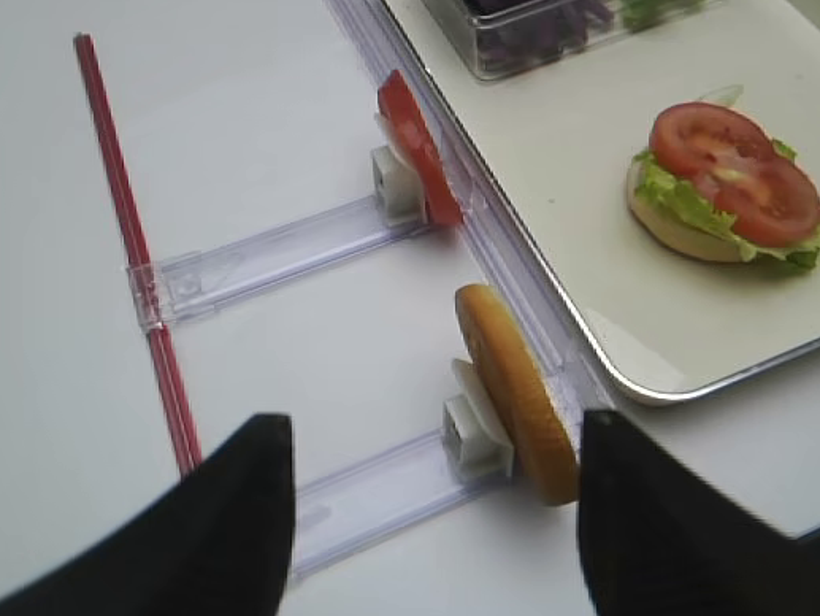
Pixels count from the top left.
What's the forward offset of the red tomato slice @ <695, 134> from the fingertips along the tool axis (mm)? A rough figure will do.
295

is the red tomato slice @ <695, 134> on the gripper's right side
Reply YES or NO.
YES

